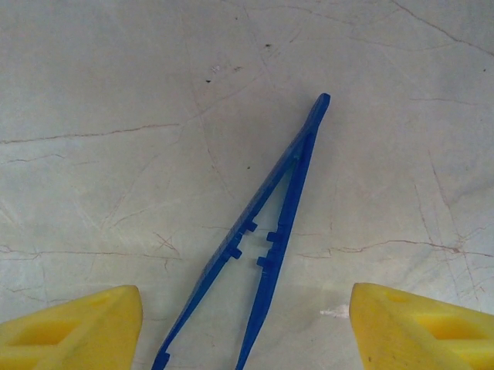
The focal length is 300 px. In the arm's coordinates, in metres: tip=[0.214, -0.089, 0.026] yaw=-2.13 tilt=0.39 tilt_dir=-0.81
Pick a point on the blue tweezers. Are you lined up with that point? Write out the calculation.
Blue tweezers: at (296, 158)
Going straight down, the gripper lands at: (241, 286)
Gap right in the image ~ 0.017 m
Gap up in the image ~ 0.043 m
Image right, in the arm's axes = (cos(yaw), sin(yaw)) = (cos(-2.13), sin(-2.13)) = (-0.531, -0.848)
Image up, in the arm's axes = (-sin(yaw), cos(yaw)) = (0.848, -0.531)
Move = gap right * image right + gap up * image up = 0.017 * (-0.531, -0.848) + 0.043 * (0.848, -0.531) = (0.027, -0.037) m
Goal = tip + move = (0.214, -0.089) + (0.027, -0.037) = (0.241, -0.126) m
Distance to move = sqrt(0.027**2 + (-0.037)**2) = 0.046 m
Lined up (within 0.02 m)? 0.046 >= 0.02, so no
